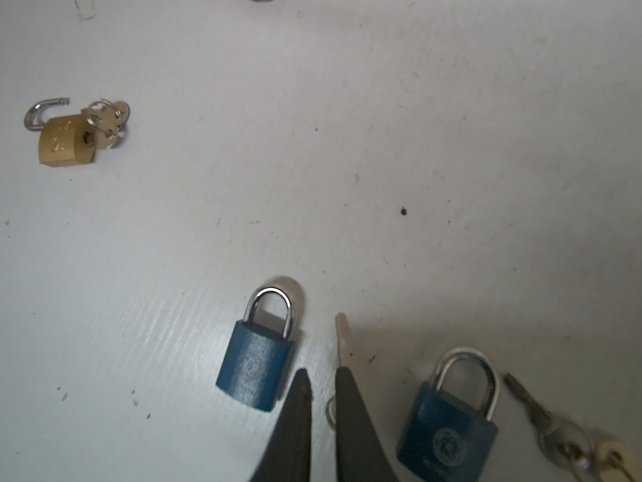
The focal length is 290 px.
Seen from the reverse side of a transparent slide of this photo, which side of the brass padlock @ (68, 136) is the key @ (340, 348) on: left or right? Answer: Left
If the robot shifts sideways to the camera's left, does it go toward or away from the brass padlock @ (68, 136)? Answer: Toward
